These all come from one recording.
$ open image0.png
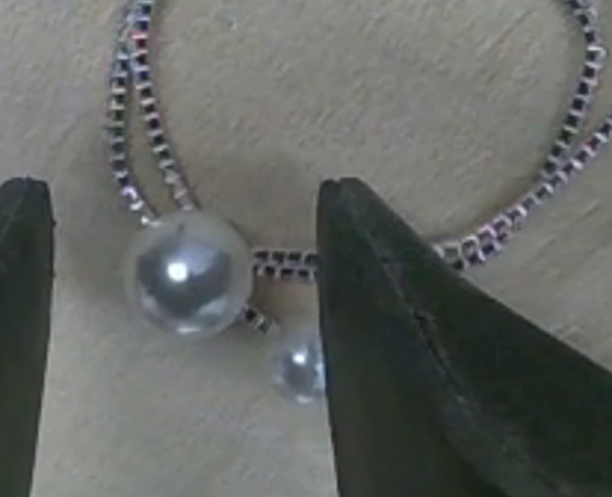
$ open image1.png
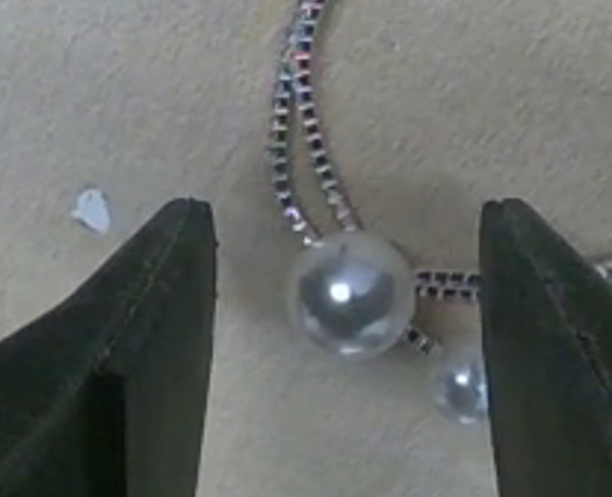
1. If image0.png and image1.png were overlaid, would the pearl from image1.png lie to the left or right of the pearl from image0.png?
Right.
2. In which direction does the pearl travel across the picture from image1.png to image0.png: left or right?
Left.
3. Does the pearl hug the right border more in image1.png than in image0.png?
Yes.
